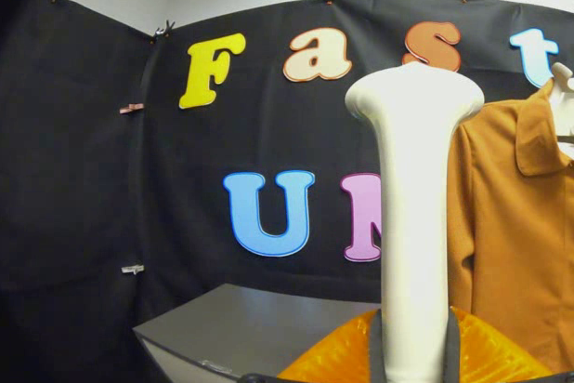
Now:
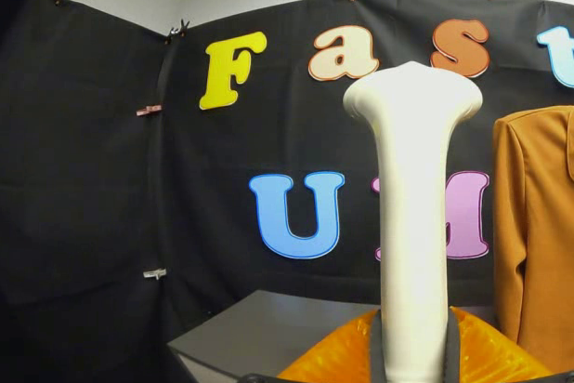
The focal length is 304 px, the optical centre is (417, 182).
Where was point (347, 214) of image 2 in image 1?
[317, 212]
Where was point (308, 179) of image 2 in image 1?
[280, 178]
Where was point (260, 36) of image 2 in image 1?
[240, 38]
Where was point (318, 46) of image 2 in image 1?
[294, 47]
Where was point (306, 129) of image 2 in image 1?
[279, 129]
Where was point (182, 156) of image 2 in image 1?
[161, 154]
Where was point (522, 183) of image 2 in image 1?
[469, 176]
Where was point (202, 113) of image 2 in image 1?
[181, 112]
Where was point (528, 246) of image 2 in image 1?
[477, 241]
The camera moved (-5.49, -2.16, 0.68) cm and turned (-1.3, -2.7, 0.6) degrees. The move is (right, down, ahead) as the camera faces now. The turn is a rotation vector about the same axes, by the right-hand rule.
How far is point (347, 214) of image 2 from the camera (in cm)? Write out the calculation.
Match in image 1: (317, 212)
Lens distortion: too large to triangulate
Estimated depth ≈ 91.7 cm
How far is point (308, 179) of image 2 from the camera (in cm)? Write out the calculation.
Match in image 1: (280, 178)
Lens distortion: too large to triangulate
Estimated depth ≈ 90.5 cm
